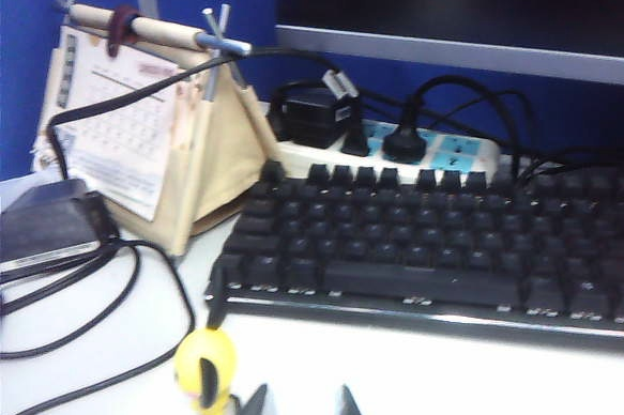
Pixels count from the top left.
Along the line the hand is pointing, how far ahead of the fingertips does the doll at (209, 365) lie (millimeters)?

about 85mm

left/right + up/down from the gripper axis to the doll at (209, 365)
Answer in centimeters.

left 5.3cm / down 8.7cm

